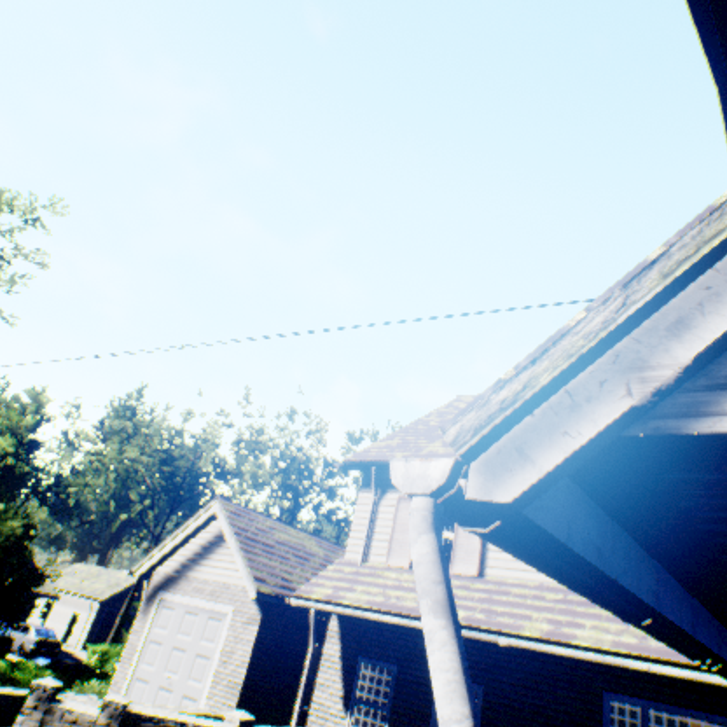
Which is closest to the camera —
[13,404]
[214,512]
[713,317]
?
[713,317]

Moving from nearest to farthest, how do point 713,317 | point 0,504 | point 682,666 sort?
point 713,317
point 682,666
point 0,504

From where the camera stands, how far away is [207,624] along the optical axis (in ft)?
53.6

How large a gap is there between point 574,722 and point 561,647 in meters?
1.79

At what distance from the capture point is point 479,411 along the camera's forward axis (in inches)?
76.3

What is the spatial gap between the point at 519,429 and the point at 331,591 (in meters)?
12.1

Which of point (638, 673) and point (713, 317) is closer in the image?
point (713, 317)

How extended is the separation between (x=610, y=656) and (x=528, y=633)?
57.2 inches

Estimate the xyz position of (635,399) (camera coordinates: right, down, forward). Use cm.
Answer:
(85, 11, 171)

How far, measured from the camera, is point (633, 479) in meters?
2.14

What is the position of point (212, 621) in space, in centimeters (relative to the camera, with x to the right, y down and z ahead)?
(-406, 698, 1629)

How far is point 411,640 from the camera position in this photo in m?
12.4

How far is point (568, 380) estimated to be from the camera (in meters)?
1.87

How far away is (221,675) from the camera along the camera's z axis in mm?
15154

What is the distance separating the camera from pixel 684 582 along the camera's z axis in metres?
3.61

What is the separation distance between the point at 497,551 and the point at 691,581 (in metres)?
9.05

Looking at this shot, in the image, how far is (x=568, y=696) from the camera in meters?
10.2

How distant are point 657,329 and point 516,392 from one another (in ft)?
1.65

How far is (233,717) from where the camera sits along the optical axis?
11.3 meters

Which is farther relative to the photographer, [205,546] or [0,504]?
[0,504]

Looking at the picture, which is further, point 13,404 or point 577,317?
point 13,404

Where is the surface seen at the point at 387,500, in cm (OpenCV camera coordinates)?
(66, 342, 1451)

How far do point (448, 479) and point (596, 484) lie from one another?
774 millimetres
